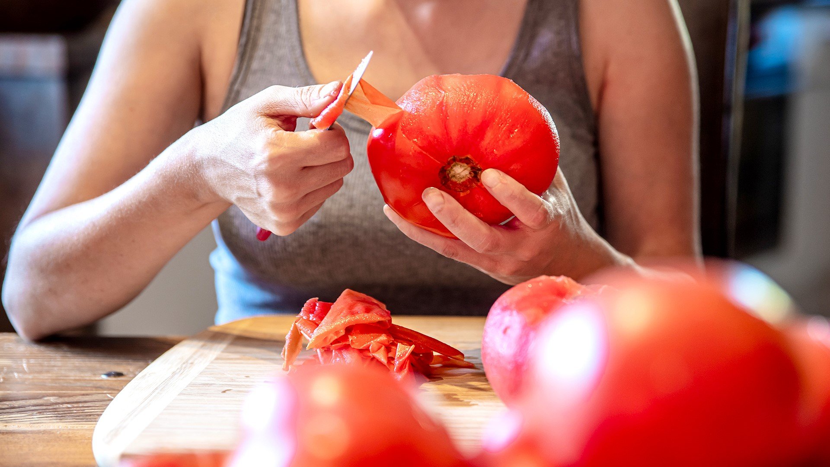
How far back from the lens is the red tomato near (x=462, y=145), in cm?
I'd estimate 77.0 centimeters.
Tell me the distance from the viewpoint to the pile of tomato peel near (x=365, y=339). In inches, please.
Around 31.5 inches.
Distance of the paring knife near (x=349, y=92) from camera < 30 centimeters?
No.
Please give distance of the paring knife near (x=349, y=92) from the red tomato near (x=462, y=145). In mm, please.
Straight line: 91 millimeters.
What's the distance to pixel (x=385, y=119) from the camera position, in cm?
Around 77.7 centimeters.
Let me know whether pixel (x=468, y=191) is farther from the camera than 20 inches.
Yes.
